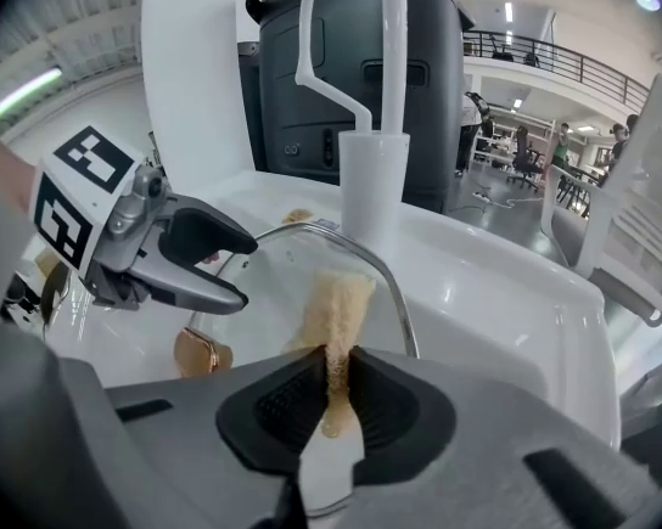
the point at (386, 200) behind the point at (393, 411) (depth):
7.2 centimetres
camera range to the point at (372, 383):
8.0 centimetres
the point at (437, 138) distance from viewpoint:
28.9 centimetres
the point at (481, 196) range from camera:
168.4 centimetres
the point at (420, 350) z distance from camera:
13.0 centimetres
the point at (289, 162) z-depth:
48.0 centimetres
